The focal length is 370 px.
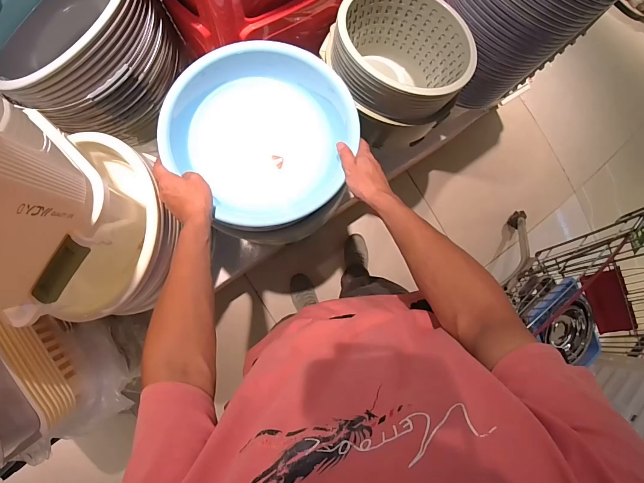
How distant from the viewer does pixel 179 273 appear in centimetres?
42.4

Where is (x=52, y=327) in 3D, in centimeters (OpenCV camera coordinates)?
(-55.1, 16.9, 59.8)

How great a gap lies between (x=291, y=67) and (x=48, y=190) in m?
0.47

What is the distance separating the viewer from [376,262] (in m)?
1.45

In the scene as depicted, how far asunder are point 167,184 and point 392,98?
0.41 m

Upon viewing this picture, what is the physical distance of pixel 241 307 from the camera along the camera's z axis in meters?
1.44

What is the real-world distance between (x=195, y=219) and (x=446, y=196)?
1291 mm

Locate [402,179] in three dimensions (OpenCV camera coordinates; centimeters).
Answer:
(34.8, -26.8, 154.3)

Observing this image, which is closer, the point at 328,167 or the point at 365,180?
the point at 365,180

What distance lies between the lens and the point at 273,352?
16.12 inches

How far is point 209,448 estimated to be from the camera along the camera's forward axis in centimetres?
25.7

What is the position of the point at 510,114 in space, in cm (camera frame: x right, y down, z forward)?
(94.5, -63.4, 157.9)

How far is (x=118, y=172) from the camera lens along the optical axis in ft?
2.00

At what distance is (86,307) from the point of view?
510 mm

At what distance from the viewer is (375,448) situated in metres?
0.24

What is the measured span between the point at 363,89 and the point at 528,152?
1359 mm

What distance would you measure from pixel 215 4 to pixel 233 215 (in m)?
0.38

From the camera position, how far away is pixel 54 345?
1.962 feet

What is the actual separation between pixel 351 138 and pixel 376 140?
1.093 ft
